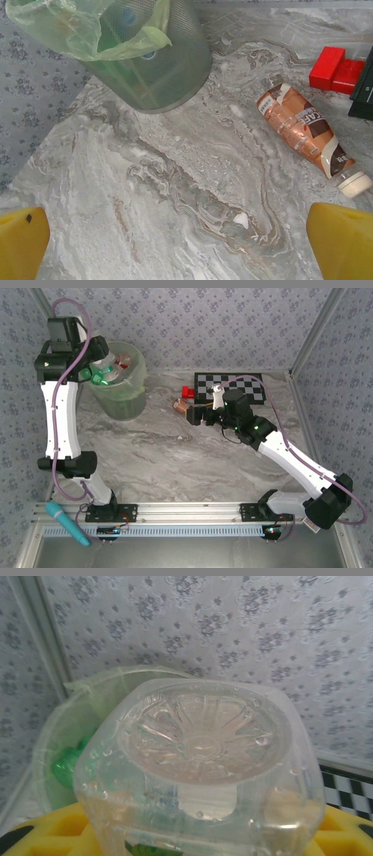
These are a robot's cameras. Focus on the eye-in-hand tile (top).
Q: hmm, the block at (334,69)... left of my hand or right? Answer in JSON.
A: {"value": "right"}
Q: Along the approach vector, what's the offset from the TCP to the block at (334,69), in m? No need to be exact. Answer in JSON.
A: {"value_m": 0.30}
